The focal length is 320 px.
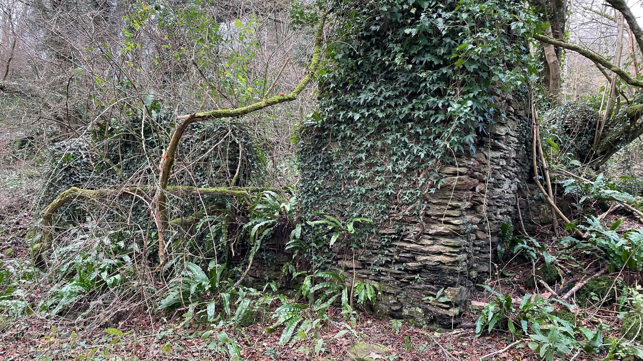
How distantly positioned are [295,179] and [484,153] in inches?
138

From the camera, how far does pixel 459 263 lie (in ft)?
12.4

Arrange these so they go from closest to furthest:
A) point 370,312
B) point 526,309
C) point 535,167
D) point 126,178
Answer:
point 526,309 → point 370,312 → point 535,167 → point 126,178

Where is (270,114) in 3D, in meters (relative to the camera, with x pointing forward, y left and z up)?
(6.12, 0.97, 1.26)

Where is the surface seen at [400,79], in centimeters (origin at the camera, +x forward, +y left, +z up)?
(402, -98, 126)

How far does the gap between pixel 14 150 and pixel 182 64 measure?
4.21 m

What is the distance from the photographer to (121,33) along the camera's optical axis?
693 centimetres

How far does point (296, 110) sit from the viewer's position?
797 cm

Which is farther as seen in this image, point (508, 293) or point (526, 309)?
point (508, 293)

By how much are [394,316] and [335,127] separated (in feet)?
8.45

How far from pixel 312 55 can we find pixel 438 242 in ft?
10.7

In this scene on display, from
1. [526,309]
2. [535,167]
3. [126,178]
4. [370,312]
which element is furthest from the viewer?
[126,178]

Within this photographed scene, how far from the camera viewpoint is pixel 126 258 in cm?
447

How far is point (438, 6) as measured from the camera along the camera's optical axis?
12.6ft

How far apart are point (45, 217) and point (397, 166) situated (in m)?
5.65

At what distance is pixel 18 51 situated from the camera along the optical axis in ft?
26.1

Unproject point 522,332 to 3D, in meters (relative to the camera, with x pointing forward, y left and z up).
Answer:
(3.42, -2.12, -1.61)

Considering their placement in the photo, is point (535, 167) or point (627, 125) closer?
point (535, 167)

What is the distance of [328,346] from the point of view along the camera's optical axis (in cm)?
346

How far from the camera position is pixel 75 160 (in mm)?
6023

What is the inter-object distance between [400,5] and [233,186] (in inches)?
142

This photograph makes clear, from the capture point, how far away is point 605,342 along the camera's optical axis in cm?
312
